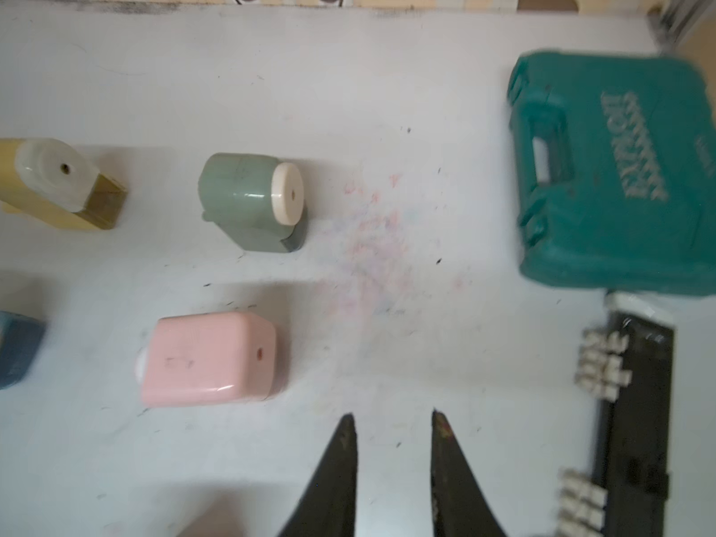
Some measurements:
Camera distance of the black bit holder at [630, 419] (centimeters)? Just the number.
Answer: 20.7
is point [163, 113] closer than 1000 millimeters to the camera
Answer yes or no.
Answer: yes
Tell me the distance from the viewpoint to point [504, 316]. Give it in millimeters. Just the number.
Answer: 269
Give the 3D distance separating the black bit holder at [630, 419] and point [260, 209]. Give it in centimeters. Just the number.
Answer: 32.2
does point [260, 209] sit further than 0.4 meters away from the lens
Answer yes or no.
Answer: no
